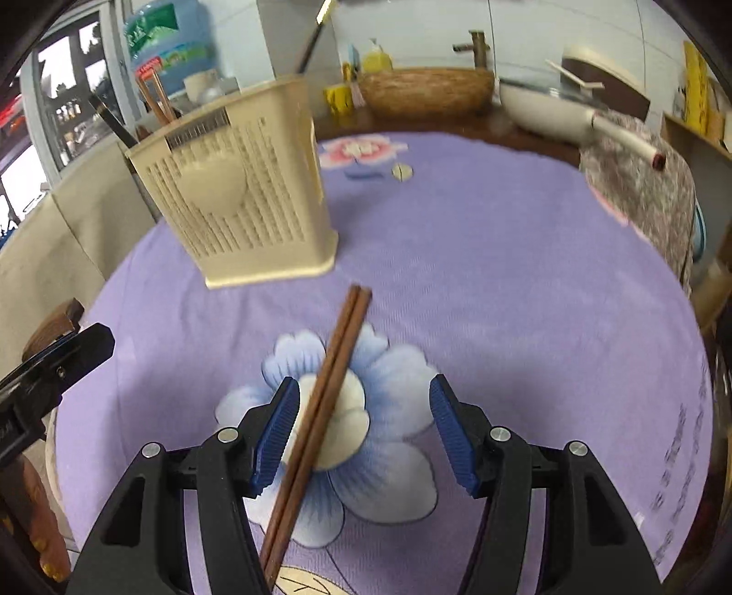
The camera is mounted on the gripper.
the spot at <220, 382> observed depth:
17.7 cm
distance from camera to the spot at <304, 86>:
14.8 cm
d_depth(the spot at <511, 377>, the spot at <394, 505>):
3.2 cm
